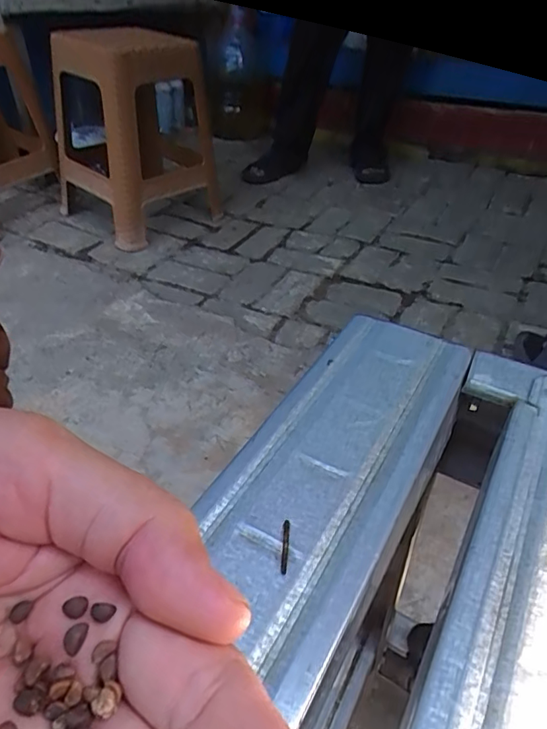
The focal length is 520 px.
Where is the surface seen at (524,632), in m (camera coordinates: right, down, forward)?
(0.086, 0.092, 0.176)

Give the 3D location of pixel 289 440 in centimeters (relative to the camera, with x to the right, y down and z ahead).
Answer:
(0.7, 3.6, 24.1)

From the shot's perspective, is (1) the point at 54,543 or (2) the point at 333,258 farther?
(2) the point at 333,258

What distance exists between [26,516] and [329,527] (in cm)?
12.9

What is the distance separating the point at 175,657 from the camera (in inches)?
3.78

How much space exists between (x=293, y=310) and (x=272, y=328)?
3.65 inches

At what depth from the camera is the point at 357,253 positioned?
1.473 meters

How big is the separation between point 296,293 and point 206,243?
0.364 metres

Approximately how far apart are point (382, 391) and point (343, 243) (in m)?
1.336

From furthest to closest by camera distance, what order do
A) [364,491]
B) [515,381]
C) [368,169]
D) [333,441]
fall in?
[368,169] → [515,381] → [333,441] → [364,491]

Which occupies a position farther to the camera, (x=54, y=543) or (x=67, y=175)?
(x=67, y=175)

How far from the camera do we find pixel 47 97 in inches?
56.20

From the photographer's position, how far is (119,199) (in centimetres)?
133.6

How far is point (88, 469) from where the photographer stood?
10.8 centimetres

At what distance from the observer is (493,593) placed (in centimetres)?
18.8

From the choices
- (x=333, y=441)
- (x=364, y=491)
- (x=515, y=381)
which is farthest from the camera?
(x=515, y=381)

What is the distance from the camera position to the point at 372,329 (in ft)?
1.027

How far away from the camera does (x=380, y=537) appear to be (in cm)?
20.1

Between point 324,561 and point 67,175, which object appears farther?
point 67,175

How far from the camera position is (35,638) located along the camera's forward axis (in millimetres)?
105

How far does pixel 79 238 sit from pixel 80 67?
44.3cm

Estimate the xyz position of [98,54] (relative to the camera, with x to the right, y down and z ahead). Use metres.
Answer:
(-0.406, -0.718, 1.195)

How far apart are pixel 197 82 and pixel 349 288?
26.09 inches
